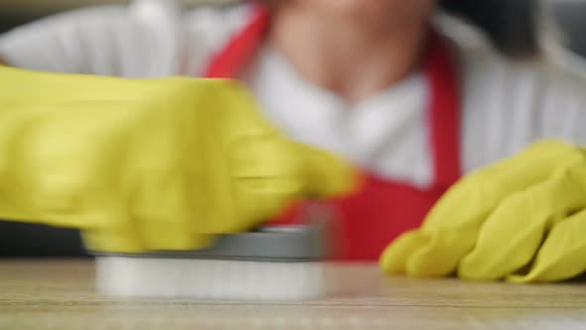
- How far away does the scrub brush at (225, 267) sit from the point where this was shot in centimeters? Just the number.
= 65.1
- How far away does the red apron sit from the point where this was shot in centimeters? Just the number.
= 110.1
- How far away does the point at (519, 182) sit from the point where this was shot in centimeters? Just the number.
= 76.9
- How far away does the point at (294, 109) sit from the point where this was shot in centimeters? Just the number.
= 114.2
